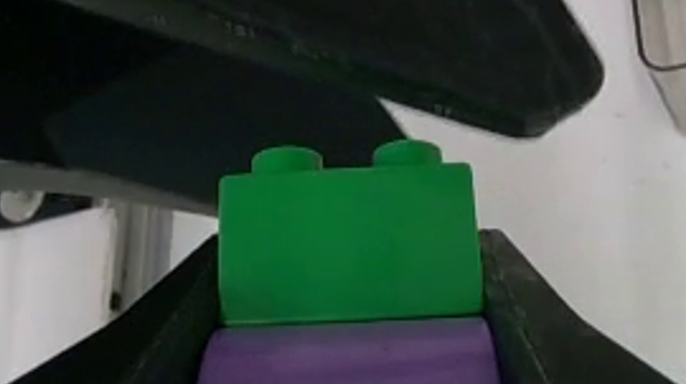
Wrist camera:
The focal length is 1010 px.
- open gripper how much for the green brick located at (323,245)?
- Close to 1.9 centimetres.
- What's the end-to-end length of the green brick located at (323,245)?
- Maybe 3.1 centimetres.
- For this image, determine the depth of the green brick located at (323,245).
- Looks like 12.2 centimetres.
